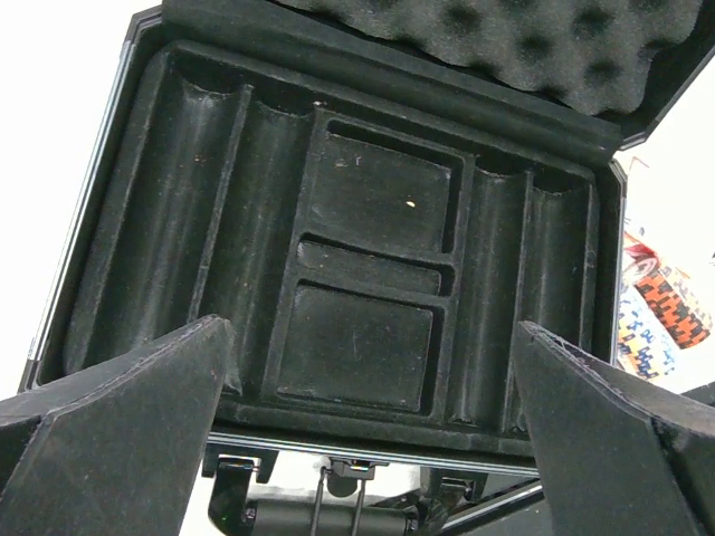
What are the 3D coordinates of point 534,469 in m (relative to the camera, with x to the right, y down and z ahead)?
(0.104, 0.118, 0.275)

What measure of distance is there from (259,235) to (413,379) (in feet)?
0.432

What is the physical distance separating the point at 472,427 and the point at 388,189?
16.2 centimetres

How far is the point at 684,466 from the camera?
60mm

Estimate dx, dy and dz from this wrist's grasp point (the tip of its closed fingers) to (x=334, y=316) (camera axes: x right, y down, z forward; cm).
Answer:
(-1.8, 1.1, 15.0)

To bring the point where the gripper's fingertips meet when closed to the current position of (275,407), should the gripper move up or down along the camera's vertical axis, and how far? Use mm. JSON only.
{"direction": "down", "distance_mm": 55}

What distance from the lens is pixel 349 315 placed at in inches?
11.90

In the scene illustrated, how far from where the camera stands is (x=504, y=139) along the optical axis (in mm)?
316

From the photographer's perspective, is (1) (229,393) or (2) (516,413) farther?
(2) (516,413)

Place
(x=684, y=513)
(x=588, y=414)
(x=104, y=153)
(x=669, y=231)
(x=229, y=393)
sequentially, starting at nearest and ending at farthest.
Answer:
(x=684, y=513)
(x=588, y=414)
(x=104, y=153)
(x=229, y=393)
(x=669, y=231)

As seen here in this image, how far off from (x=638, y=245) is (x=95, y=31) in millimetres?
398

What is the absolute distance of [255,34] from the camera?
0.879ft

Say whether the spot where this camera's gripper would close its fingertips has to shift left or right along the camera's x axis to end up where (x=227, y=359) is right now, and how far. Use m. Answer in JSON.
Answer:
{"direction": "left", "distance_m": 0.044}

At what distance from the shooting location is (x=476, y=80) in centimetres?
29.2

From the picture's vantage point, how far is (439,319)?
31.0 cm

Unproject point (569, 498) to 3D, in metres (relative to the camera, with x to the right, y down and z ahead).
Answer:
(0.045, 0.049, 0.099)

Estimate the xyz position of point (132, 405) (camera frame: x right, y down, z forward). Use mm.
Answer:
(-44, 27, 97)

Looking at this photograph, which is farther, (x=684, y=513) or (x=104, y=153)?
(x=104, y=153)

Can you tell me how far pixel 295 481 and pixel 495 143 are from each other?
0.244 metres

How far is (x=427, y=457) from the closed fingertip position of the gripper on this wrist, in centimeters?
14.5

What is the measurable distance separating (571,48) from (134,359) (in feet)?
0.986

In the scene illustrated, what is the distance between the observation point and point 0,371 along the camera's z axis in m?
0.259

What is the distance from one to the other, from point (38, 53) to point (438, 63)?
0.765 feet

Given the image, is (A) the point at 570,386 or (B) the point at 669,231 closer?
(A) the point at 570,386

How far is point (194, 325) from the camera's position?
0.437ft

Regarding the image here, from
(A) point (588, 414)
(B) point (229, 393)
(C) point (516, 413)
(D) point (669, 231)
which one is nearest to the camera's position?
(A) point (588, 414)

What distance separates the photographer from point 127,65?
0.250m
